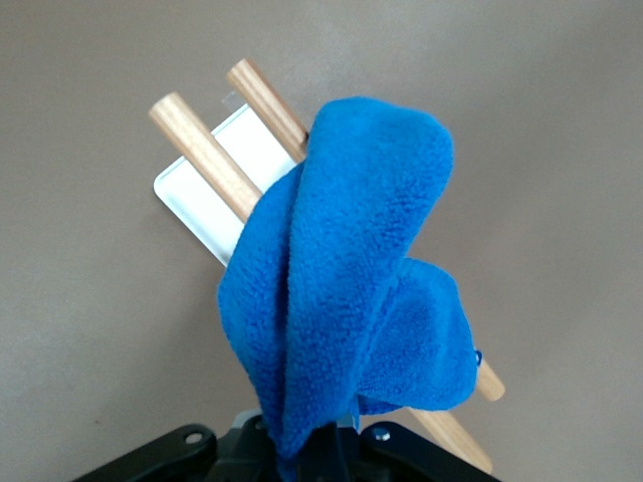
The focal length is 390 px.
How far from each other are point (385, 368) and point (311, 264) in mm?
56

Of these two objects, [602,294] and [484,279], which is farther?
[602,294]

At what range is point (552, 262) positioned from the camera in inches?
14.24

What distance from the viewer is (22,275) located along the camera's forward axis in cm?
25.8

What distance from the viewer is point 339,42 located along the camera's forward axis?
30.3cm

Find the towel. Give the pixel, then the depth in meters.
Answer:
(352, 270), 0.100 meters

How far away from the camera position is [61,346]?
0.265 metres

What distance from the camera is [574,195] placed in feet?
1.196

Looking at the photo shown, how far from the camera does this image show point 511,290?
35.2 cm

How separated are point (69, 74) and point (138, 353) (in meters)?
0.197

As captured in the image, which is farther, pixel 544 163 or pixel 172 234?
pixel 544 163

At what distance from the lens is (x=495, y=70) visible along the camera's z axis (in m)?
0.338

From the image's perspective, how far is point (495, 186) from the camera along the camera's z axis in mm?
343

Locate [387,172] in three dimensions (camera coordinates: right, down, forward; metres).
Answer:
(0.016, -0.019, 0.102)

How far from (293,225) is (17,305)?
25.3 centimetres

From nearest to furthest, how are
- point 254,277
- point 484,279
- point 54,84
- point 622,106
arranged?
1. point 254,277
2. point 54,84
3. point 484,279
4. point 622,106

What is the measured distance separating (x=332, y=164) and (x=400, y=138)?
2.0 cm

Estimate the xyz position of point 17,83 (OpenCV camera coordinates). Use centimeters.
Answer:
(-20.1, -10.6, 25.3)
